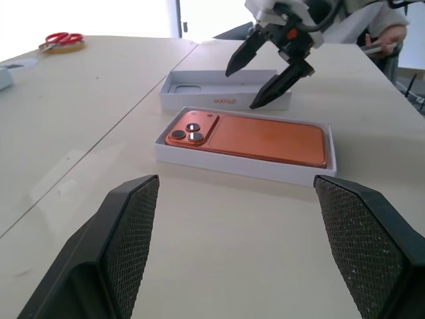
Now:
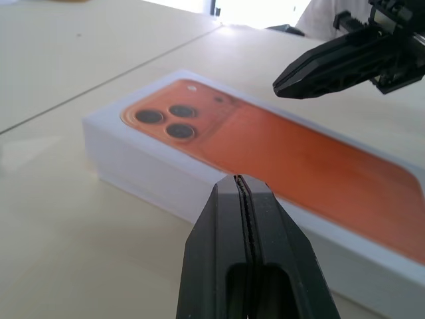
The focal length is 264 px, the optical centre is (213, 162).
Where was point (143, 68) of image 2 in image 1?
[152, 93]
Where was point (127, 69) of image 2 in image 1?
[143, 96]
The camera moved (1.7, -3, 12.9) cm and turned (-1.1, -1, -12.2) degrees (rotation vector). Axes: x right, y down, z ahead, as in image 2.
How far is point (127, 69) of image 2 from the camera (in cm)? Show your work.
Same point in image 1: (143, 96)
Lens distortion: small
With the camera's turn undone = (143, 96) rotated by (1.1, 1, 12.2) degrees = (164, 78)
Shift in x = 164 - 127 = 37 px
Pixels from centre = 164 - 213 = -49 px
Depth = (focal length * move right - pixels from centre * move ahead) / shift = (264 * 1.7 - (-49) * 12.9) / 37 = (448.8 - (-632.1)) / 37 = 1080.9 / 37 = 29.2 cm
